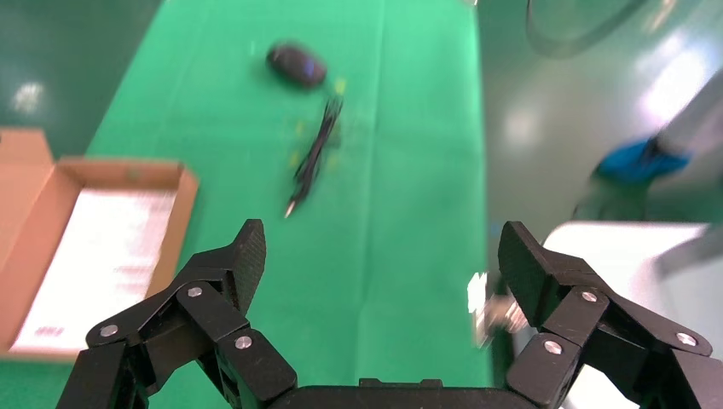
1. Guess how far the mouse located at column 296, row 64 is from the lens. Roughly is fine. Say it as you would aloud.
Fifty-six centimetres.
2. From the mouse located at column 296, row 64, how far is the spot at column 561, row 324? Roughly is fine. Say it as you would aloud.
Fifty-five centimetres.
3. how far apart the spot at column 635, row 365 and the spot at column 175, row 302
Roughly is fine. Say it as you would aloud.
Thirteen centimetres.
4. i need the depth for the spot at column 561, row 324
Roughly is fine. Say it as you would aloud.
Nine centimetres.
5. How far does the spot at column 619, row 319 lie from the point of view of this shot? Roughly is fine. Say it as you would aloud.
Ten centimetres.
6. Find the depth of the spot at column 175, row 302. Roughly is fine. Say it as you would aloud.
Eleven centimetres.
